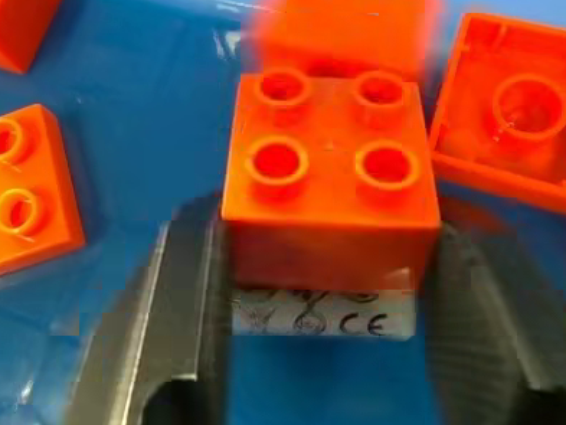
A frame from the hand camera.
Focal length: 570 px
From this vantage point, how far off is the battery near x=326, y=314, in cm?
about 10 centimetres

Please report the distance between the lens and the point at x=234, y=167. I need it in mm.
about 81 millimetres

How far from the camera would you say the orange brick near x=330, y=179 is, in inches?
about 3 inches

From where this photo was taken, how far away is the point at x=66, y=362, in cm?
about 11 centimetres

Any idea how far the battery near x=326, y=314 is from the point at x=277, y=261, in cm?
about 2 centimetres

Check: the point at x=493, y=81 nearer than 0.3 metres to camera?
yes

